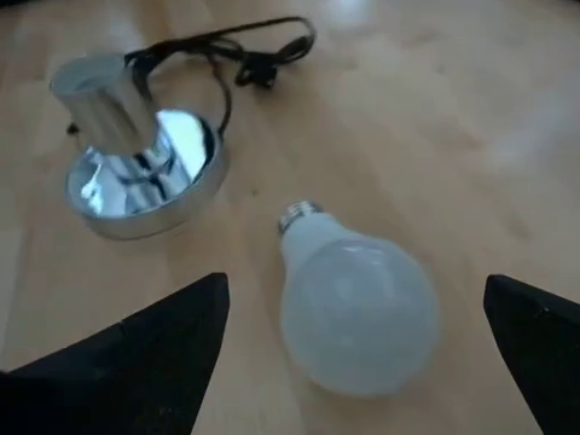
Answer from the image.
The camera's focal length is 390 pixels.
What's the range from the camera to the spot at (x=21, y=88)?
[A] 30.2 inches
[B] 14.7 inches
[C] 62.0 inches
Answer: [B] 14.7 inches
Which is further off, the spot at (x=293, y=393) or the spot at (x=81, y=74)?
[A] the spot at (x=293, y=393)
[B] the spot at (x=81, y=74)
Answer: [B] the spot at (x=81, y=74)
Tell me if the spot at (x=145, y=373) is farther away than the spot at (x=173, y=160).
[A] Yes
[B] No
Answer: [B] No
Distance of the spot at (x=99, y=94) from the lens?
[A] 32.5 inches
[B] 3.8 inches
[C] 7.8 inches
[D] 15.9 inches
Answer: [C] 7.8 inches
